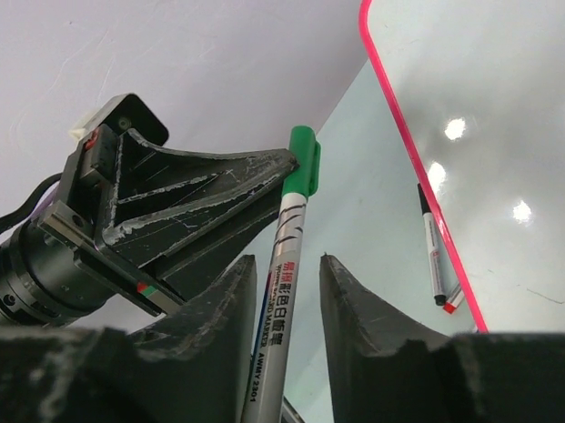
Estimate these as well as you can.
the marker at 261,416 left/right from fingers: left: 7 mm
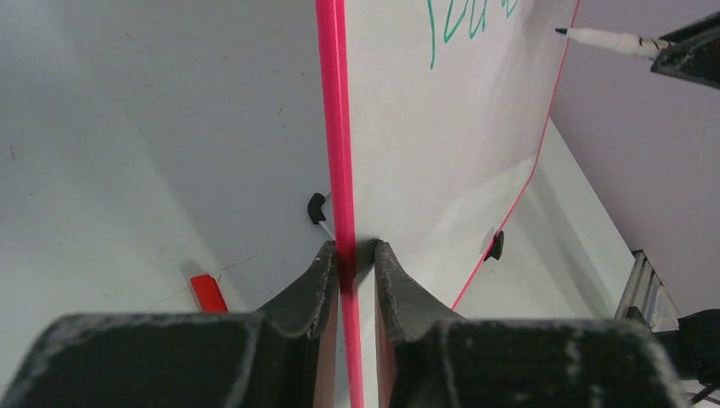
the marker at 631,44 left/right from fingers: right: 156 mm
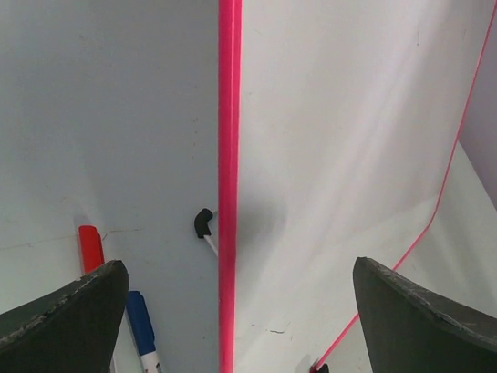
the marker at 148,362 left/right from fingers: left: 59 mm
